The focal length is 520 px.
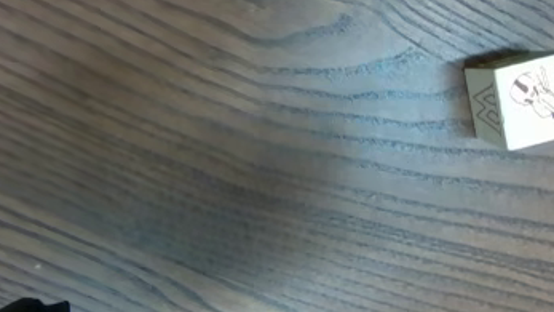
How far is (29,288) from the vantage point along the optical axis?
219 mm

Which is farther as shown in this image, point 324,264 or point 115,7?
point 324,264

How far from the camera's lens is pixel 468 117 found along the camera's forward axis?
21.4 cm

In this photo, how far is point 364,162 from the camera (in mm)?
216

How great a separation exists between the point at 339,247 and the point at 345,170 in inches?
1.32

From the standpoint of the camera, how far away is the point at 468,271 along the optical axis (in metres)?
0.226

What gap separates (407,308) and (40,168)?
0.541ft

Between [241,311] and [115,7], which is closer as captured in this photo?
[115,7]

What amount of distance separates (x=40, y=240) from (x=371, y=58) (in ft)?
0.503

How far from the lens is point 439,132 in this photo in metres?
0.215

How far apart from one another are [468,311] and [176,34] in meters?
0.173

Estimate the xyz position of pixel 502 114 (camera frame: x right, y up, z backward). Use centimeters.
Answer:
(8.2, 1.5, -18.5)

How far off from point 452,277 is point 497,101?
0.084 metres

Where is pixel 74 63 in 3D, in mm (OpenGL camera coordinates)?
(-78, 36, -205)

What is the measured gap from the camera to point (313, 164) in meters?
0.215

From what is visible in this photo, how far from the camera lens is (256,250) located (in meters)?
0.221

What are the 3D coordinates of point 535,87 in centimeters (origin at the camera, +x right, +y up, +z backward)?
(9.4, 2.5, -18.3)

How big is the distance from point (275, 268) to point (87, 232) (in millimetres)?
79

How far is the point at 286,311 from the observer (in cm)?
22.6

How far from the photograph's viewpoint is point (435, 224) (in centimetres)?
22.2
